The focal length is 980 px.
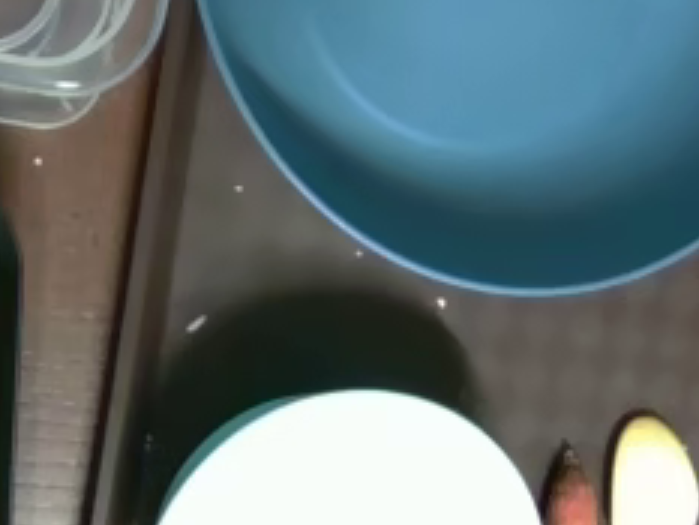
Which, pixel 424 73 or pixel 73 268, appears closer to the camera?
pixel 73 268

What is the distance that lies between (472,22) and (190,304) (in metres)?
0.13

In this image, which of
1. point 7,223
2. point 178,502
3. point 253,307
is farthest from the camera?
point 253,307

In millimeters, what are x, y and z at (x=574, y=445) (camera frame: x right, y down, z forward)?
(75, 63, 348)

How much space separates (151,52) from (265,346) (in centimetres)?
9.7

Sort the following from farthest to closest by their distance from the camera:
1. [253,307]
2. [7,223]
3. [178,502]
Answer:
1. [253,307]
2. [7,223]
3. [178,502]

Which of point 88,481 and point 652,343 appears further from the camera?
point 652,343

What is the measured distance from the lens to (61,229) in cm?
28.4

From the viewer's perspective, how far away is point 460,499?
30.3 cm

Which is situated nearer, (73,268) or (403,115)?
(73,268)

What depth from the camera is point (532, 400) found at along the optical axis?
34.1 centimetres

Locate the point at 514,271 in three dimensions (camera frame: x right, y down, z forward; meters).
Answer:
(0.045, 0.003, 0.288)

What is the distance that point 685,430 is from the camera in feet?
1.19

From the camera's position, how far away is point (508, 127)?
1.076 feet

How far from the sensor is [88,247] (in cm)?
28.7

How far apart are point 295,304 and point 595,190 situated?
10.2 cm

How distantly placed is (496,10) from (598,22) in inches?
1.43

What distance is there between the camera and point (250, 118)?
0.25 metres

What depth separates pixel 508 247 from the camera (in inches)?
11.84

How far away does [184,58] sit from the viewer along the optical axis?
0.953 ft

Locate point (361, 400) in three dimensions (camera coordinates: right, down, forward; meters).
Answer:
(0.002, 0.038, 0.270)

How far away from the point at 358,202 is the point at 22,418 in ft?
0.39

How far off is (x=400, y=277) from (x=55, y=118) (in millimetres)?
120
